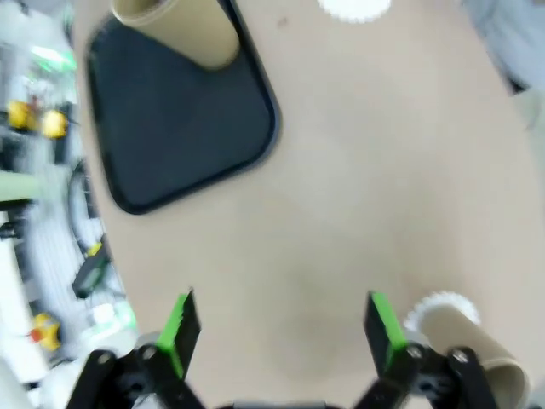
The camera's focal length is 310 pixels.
1. The point at column 519, row 54 is how far from the camera? Reply in plain English.
Roughly 383 mm.
2. What's farther from the viewpoint: the point at column 444, row 194 or the point at column 233, row 153? Reply in plain English.
The point at column 233, row 153, I'd say.
3. Tell me which of the point at column 256, row 50 and the point at column 146, row 394 is more distant from the lens. Reply in plain English.
The point at column 256, row 50 sits farther back.
